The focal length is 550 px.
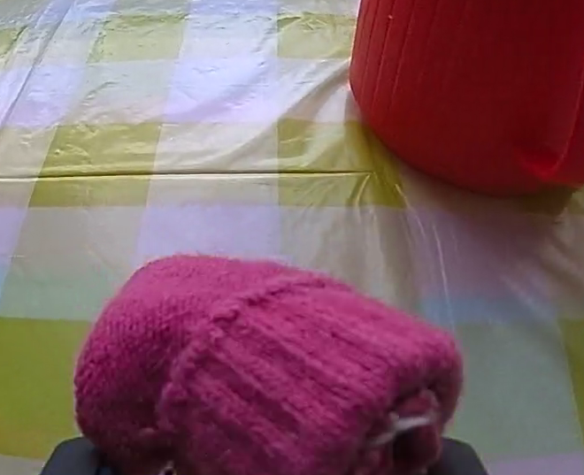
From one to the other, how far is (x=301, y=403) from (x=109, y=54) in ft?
0.931

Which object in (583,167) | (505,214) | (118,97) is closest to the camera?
(583,167)

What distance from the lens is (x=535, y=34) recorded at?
17.2cm

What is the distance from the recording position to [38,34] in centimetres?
31.5

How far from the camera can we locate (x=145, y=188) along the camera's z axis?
234 millimetres

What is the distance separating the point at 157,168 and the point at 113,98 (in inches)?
2.45

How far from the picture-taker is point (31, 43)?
0.309m

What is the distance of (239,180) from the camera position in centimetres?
23.8

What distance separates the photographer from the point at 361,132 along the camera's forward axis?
0.261m

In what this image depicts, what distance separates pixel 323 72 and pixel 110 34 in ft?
0.452

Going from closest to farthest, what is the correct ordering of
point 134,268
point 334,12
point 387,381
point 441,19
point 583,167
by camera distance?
point 387,381, point 583,167, point 441,19, point 134,268, point 334,12

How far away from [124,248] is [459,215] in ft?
0.470

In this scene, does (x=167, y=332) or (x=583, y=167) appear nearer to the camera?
(x=167, y=332)

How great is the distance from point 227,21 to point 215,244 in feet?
0.576

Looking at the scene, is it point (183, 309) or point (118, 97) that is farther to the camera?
point (118, 97)

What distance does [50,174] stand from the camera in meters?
0.237

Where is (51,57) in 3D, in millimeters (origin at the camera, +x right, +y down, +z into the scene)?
(-145, -112, 297)

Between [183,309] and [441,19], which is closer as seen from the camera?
[183,309]

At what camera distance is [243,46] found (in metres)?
0.305

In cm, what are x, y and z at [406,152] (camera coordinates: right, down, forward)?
(5.2, -3.9, 24.2)

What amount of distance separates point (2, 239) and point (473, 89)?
20.6 cm

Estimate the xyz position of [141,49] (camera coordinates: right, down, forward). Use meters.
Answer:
(-0.088, -0.112, 0.301)

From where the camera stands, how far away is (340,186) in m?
0.239
